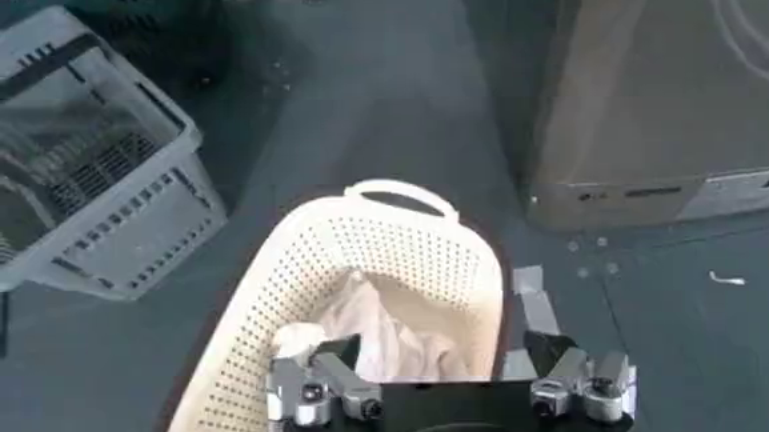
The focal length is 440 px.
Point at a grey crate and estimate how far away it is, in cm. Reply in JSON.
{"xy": [92, 179], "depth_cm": 73.8}
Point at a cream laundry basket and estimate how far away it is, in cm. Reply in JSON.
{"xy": [255, 339], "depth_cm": 49.2}
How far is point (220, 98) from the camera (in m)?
0.88
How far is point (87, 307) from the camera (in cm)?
66.8
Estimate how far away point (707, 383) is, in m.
0.58
